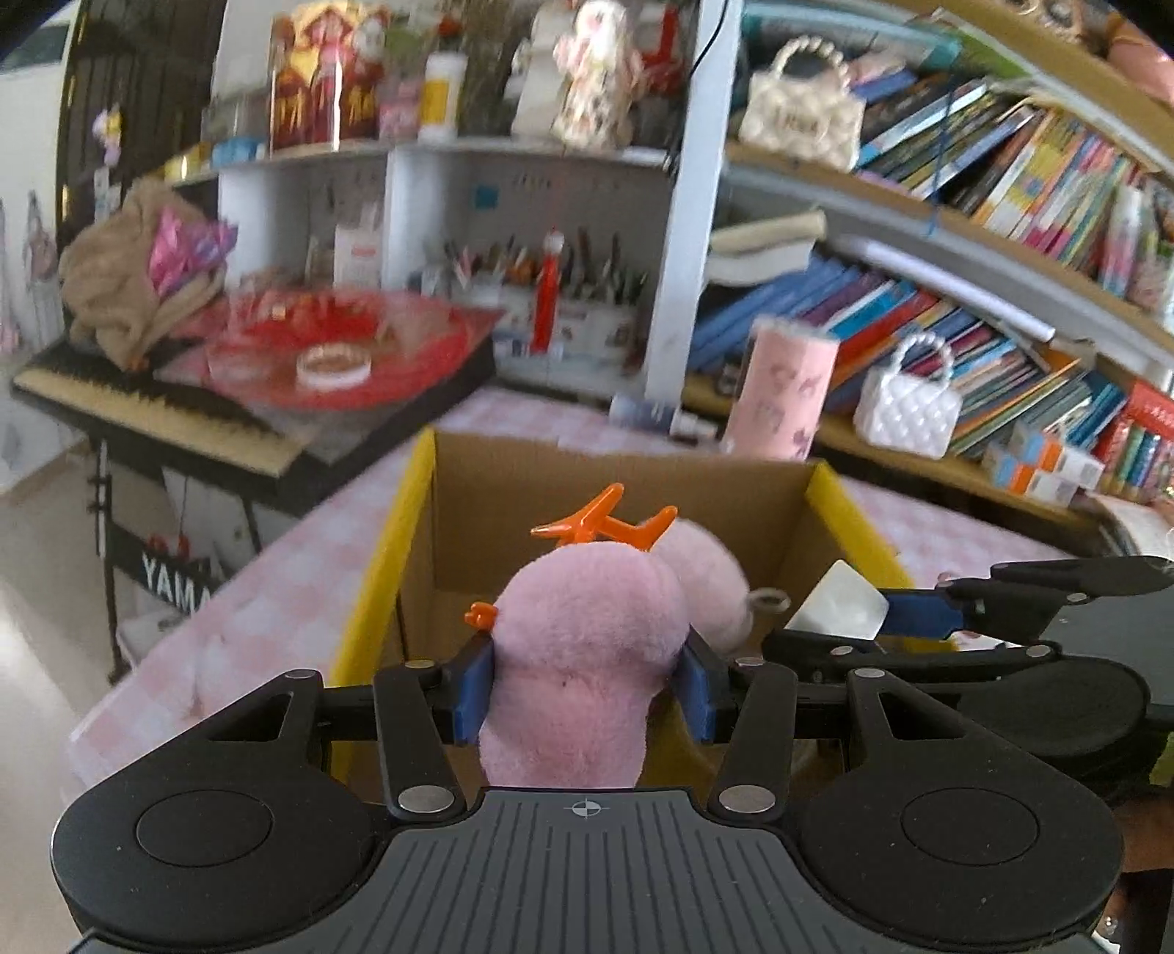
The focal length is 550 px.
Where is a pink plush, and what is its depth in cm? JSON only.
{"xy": [593, 624], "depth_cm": 12.2}
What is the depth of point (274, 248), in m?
0.84
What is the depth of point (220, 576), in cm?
107.9
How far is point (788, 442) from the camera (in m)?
0.47
